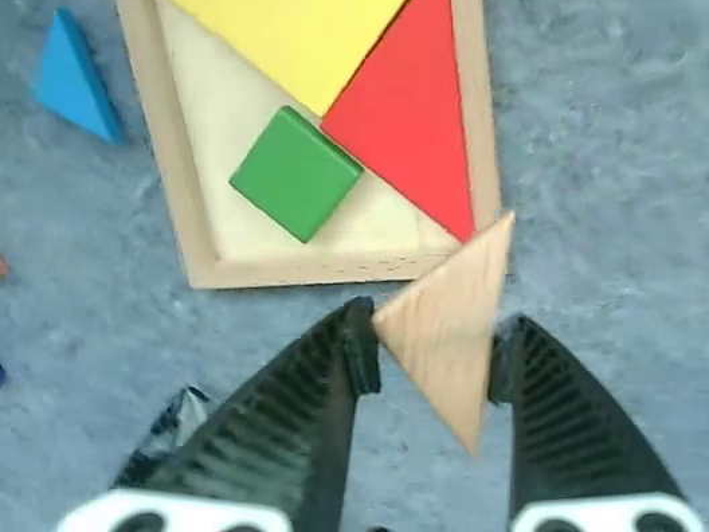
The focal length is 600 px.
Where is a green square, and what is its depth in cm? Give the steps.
Position in the image: (297, 172)
Endpoints: (256, 142), (337, 208)
Size in the image = √((337 − 256)² + (208 − 142)²) = 104 px
Physical size ≈ 3.6 cm
Distance = focal length × physical size / size in the image = 600 × 3.6 / 104 = 20.8 cm
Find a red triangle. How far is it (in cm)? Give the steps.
Position in the image: (410, 109)
Endpoints: (329, 111), (461, 97)
Size in the image = √((461 − 329)² + (111 − 97)²) = 133 px
Physical size ≈ 4.5 cm
Distance = focal length × physical size / size in the image = 600 × 4.5 / 133 = 20.3 cm
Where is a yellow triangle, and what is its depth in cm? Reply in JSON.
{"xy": [302, 15], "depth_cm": 19.7}
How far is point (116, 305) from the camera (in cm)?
25.0
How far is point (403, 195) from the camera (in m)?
0.21
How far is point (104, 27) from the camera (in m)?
0.22
